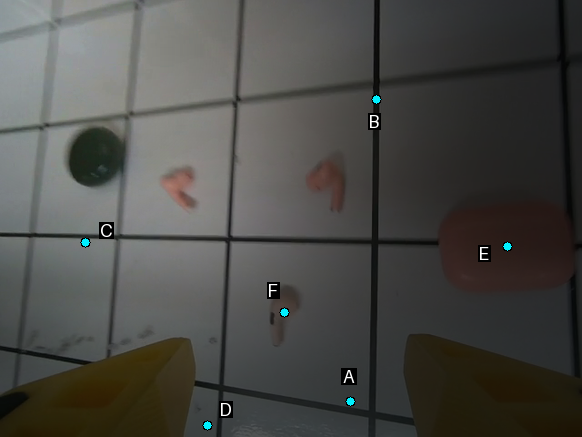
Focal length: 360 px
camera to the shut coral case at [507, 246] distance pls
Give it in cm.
17.5
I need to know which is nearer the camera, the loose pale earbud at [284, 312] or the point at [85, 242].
loose pale earbud at [284, 312]
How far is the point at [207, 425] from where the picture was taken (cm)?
24.1
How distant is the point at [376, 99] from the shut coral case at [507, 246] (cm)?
11.5
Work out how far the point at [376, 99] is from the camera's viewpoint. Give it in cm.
22.6
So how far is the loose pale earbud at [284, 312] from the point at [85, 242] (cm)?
18.3
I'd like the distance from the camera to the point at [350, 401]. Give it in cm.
21.1
